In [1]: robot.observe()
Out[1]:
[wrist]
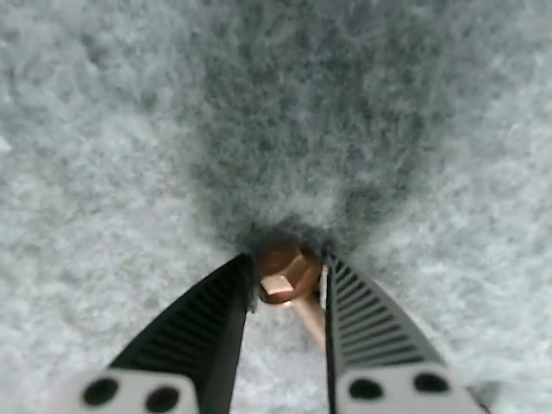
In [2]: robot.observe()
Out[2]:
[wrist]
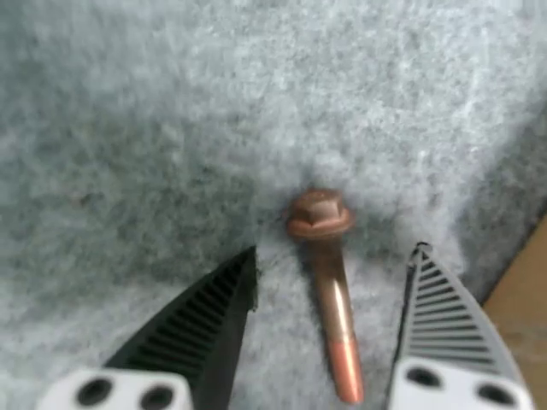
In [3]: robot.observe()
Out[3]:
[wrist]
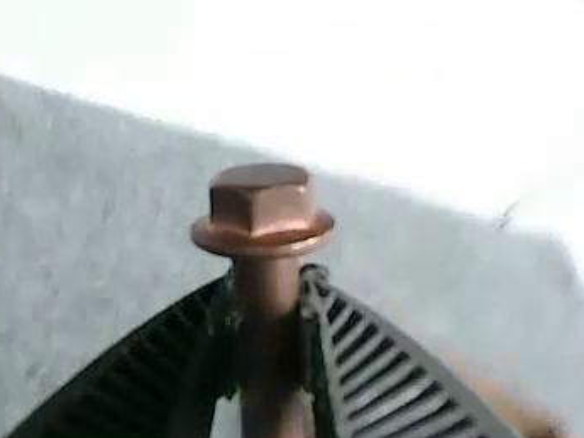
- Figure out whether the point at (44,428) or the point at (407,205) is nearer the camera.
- the point at (44,428)
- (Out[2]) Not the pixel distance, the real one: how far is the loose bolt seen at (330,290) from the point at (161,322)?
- 49 millimeters
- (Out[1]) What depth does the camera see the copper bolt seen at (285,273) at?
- 115 millimeters
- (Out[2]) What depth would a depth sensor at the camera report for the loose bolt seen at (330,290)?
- 115 millimeters
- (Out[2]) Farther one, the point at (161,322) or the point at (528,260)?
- the point at (528,260)
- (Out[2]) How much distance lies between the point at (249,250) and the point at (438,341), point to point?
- 56 millimeters
